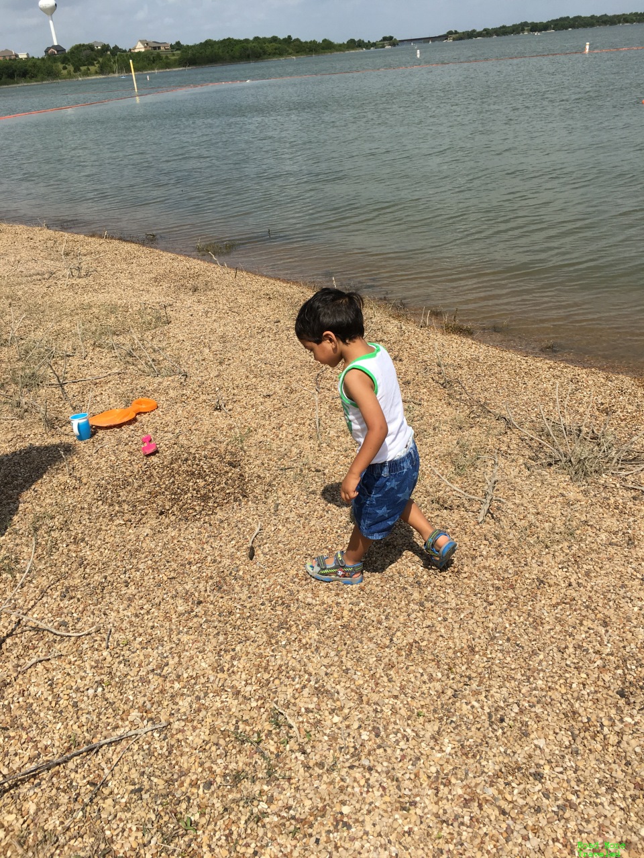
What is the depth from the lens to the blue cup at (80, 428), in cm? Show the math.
Edges: (78, 413), (83, 440)
Physical span parallel to the image plane ≈ 24.1 cm
Apparent span = √((83 − 78)² + (440 − 413)²) = 27 px
Focal length ≈ 610 px
Depth = focal length × physical span ÷ apparent span = 610 × 24.1 ÷ 27 = 544.5 cm
